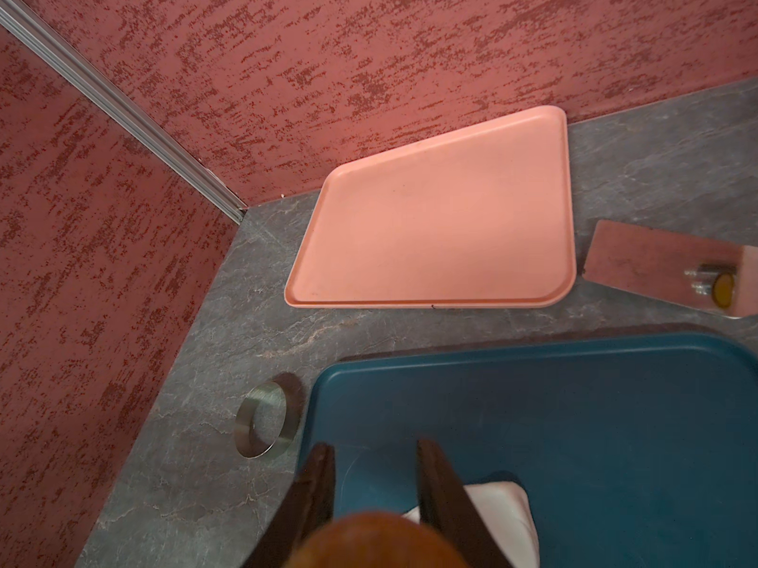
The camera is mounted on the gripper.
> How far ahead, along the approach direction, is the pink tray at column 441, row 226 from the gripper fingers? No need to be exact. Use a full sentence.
Along where the gripper points, the separation between its tips and the pink tray at column 441, row 226 is 34 cm.
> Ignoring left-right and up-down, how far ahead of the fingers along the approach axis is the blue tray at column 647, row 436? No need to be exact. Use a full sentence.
Only counting the approach direction, the blue tray at column 647, row 436 is forward of the fingertip plane by 9 cm.
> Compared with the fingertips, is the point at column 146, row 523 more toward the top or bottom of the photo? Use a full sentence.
The point at column 146, row 523 is nearer the bottom of the photo than the fingertips.
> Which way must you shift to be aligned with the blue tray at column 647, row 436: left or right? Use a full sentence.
For alignment with the blue tray at column 647, row 436, the direction of travel is right.
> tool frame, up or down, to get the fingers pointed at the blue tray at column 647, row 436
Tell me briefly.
Shift down.
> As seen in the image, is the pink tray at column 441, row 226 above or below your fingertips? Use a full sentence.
In the image, the pink tray at column 441, row 226 is above the fingertips.
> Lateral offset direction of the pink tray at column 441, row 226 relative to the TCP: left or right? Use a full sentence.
With the gripper as reference, the pink tray at column 441, row 226 sits to the right.
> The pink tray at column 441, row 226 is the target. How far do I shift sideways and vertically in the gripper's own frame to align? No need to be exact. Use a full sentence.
The gripper should go 9 cm to the right and 4 cm down.
